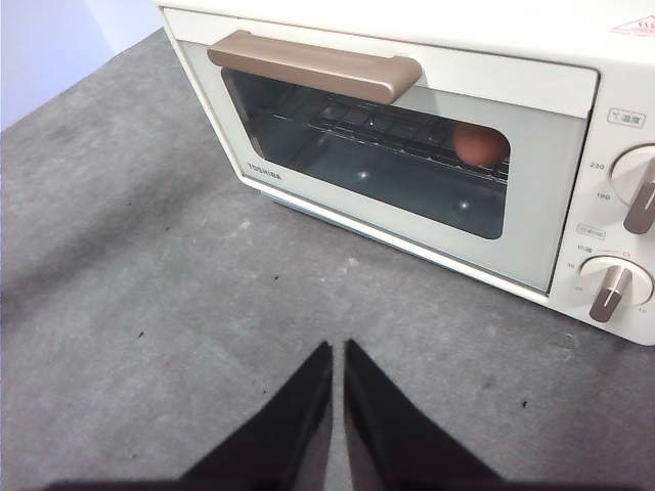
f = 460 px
Relative to the camera, pixel [186, 457] sits at a depth of 31.6 centimeters.
Of the pair pixel [137, 442] and pixel [517, 477], the one farther out is pixel [137, 442].
The camera depth at pixel [13, 376] is 38.8 centimeters.
The front-to-back separation from pixel [640, 235] back to pixel [526, 257] is 6.6 centimeters.
